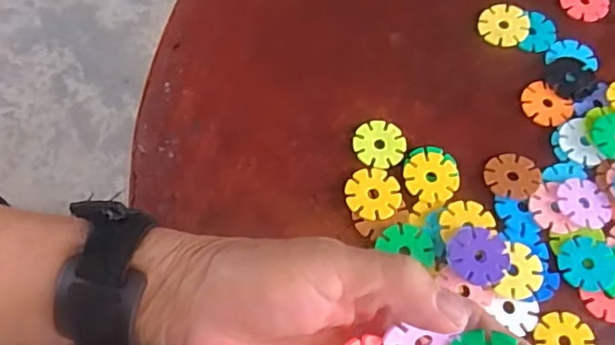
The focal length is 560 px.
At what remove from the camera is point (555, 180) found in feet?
1.110

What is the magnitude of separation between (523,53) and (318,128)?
0.484ft

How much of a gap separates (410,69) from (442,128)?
1.81 inches

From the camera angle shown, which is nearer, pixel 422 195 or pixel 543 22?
pixel 422 195

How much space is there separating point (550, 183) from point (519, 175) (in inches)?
0.72

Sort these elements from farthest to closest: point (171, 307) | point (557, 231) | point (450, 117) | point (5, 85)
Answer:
point (5, 85) > point (450, 117) > point (557, 231) > point (171, 307)

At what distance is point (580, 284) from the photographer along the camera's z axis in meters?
0.312

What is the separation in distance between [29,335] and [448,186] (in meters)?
0.232

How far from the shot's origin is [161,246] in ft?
0.726

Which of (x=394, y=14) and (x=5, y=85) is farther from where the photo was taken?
(x=5, y=85)

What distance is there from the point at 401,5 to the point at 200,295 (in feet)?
0.844

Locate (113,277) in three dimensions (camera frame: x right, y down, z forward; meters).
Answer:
(-0.075, 0.040, 0.212)

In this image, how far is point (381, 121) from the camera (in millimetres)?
350

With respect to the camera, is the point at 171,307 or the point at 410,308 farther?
the point at 171,307

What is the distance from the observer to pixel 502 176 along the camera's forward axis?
13.29 inches

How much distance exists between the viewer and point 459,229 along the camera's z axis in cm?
31.7

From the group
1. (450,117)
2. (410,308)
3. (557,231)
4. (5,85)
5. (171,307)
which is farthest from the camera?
(5,85)

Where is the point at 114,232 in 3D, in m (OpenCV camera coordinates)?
(-0.076, 0.024, 0.218)

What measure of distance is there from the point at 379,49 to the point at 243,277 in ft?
0.711

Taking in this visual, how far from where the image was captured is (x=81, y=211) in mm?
223

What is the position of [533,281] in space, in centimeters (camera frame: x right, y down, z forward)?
(12.4, 6.0, 30.8)

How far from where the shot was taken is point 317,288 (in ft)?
0.653

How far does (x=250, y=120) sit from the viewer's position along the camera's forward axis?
0.348 meters
